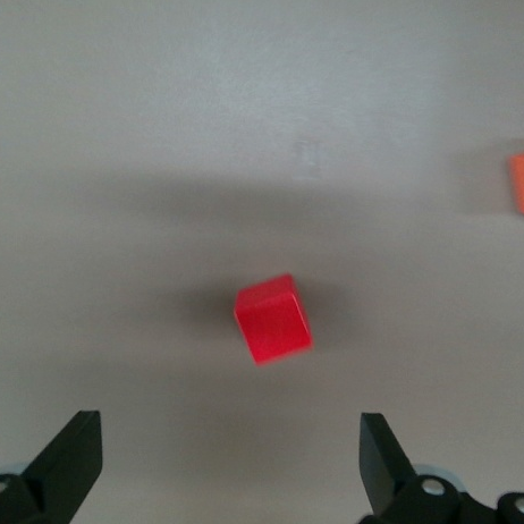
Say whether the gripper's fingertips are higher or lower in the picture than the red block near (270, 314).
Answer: lower
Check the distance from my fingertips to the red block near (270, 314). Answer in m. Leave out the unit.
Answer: 0.168
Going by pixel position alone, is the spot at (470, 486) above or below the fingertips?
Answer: below
